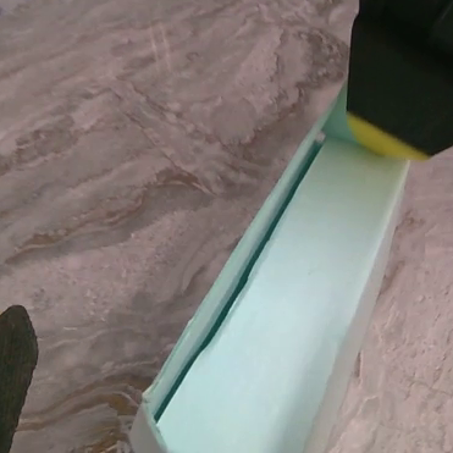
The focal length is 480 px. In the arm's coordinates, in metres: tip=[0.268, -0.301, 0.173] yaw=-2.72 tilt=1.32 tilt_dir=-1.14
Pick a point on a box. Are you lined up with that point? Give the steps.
Box: pixel (253, 380)
Going straight down, the gripper lands at: (268, 437)
Error right in the picture ≈ -0.005 m
Error up in the picture ≈ 0.014 m
Picture right, in the arm's axes = (cos(yaw), sin(yaw)) = (cos(-2.72), sin(-2.72)) = (-0.912, -0.409)
Picture up, in the arm's axes = (-sin(yaw), cos(yaw)) = (0.409, -0.912)
Move = error right × picture right + error up × picture up = -0.005 × (-0.912, -0.409) + 0.014 × (0.409, -0.912) = (0.010, -0.011) m
Goal = tip + move = (0.268, -0.301) + (0.010, -0.011) = (0.278, -0.312) m
Length of the move = √(0.010² + (-0.011)²) = 0.015 m
Lined up (within 0.02 m)? 0.015 < 0.02, so yes
